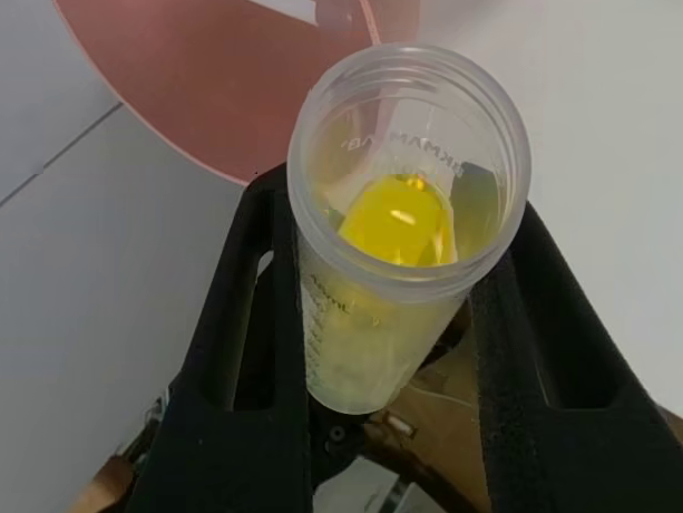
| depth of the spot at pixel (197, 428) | 79 mm |
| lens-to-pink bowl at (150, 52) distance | 299 mm |
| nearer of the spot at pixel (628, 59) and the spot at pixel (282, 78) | the spot at pixel (628, 59) |
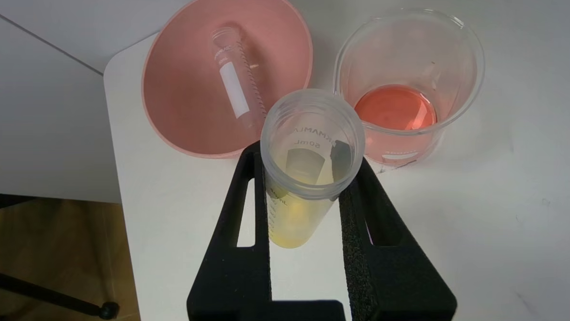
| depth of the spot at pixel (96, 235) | 1303 mm |
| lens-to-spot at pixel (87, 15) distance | 318 mm |
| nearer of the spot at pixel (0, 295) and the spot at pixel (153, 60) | the spot at pixel (153, 60) |
